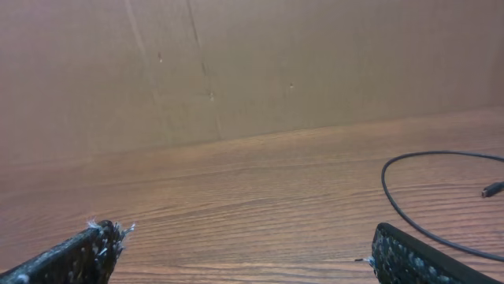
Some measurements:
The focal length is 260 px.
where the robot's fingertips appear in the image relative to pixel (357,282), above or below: above
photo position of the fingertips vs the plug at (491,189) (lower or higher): lower
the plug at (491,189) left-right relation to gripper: right
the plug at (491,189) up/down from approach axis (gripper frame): down: 5 inches
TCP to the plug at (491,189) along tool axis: 8 inches
